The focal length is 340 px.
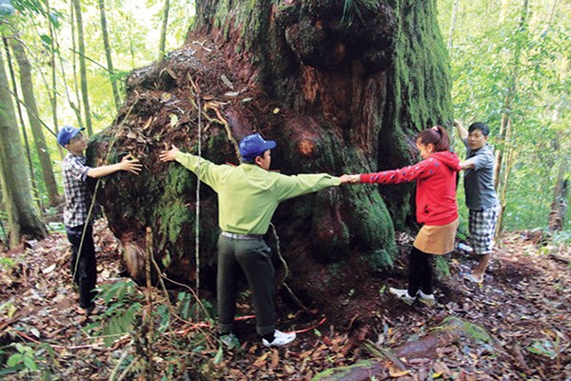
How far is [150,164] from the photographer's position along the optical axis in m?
4.21

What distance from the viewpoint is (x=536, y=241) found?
29.0 ft

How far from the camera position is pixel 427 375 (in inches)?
119

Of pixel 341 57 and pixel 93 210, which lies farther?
pixel 93 210

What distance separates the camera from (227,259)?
3.71 m

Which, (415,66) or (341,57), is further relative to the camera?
(415,66)

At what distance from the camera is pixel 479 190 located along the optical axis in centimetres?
498

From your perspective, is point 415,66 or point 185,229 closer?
point 185,229

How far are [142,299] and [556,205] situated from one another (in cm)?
1283

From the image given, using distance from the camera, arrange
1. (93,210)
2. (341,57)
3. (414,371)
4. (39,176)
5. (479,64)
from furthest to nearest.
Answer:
(39,176) → (479,64) → (93,210) → (341,57) → (414,371)

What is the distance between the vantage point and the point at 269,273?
3.79 metres

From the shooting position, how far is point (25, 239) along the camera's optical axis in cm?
704

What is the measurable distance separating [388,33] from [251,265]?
284cm

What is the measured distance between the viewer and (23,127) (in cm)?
798

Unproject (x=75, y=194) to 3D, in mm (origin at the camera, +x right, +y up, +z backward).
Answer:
(-2655, -54, -4285)

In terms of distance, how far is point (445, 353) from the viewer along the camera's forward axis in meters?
3.33

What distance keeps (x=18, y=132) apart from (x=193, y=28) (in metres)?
4.55

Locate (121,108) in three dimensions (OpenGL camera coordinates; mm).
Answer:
(-2246, 1126, -4633)

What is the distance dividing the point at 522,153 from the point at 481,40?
4.54 meters

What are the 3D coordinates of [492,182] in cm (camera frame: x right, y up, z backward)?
(305, 12, -500)

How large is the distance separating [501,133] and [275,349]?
7.97 metres

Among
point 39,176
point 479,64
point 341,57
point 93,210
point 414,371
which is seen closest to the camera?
point 414,371

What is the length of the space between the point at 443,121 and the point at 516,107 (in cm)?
361
